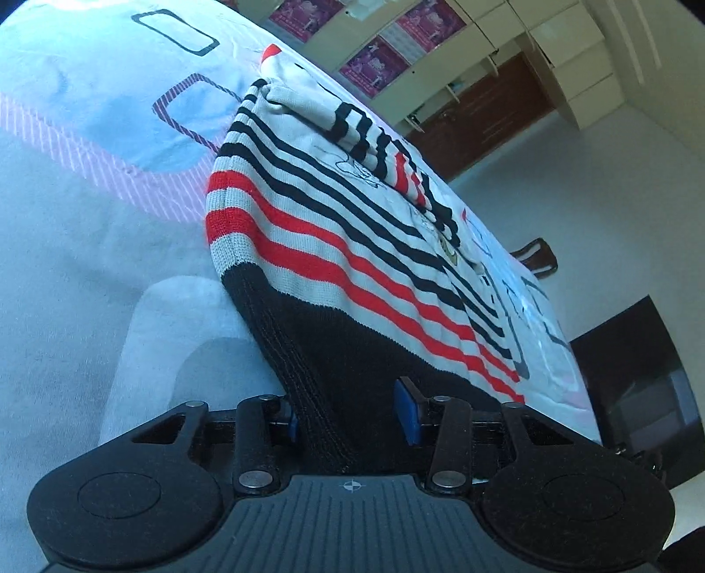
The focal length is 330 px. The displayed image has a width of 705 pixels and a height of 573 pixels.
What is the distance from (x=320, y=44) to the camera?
1.988m

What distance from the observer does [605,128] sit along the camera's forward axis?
2.304 m

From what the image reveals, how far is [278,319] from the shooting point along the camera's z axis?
13.6cm

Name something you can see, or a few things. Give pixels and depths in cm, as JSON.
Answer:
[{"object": "bedsheet", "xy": [79, 229], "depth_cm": 9.3}]

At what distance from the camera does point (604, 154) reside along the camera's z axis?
2269mm

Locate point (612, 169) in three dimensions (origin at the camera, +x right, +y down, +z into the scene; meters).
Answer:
(2.403, -1.288, 2.181)

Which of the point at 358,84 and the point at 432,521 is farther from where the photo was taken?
the point at 358,84

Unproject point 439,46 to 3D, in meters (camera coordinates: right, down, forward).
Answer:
(0.698, -2.136, 2.015)

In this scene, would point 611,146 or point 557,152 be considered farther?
point 557,152

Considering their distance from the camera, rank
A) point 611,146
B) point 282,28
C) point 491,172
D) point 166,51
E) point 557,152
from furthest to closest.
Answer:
point 491,172
point 557,152
point 611,146
point 282,28
point 166,51

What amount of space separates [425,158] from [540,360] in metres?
3.386

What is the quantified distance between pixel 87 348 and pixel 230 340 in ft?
0.199

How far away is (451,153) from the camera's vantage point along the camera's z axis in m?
3.363

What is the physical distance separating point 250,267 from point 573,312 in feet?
8.800

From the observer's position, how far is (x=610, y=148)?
223.0cm

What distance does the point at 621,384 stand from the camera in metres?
1.584

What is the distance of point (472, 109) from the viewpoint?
290.9 cm

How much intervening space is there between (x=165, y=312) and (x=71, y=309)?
39mm
